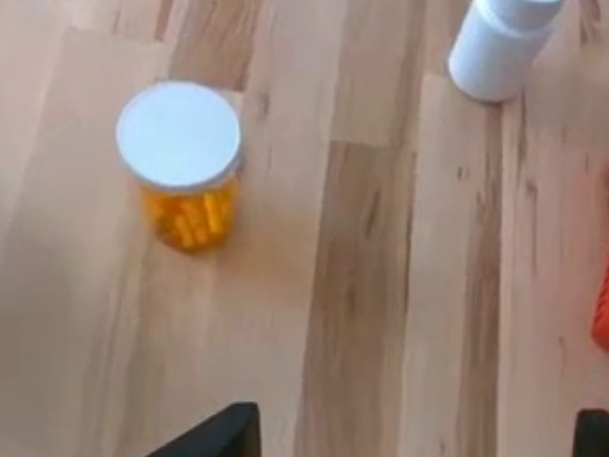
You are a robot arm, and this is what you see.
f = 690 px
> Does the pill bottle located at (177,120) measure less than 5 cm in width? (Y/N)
Y
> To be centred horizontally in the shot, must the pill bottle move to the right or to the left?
right
